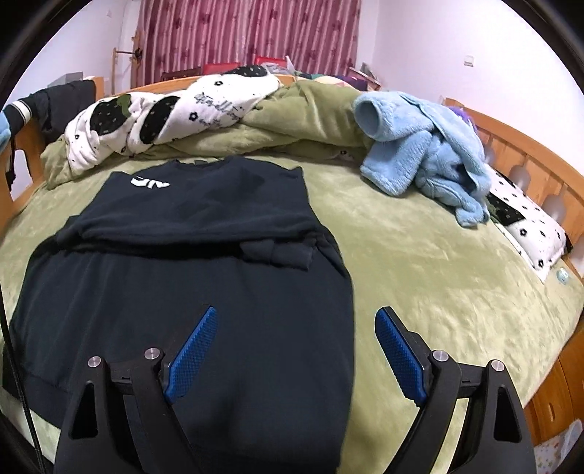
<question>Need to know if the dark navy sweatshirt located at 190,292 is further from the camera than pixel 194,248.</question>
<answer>no</answer>
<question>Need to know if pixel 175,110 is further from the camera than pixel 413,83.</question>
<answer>no</answer>
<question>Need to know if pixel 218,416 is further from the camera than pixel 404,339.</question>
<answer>yes</answer>
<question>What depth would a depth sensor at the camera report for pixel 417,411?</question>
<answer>6.1 in</answer>
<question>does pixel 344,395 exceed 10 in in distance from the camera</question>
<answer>no</answer>
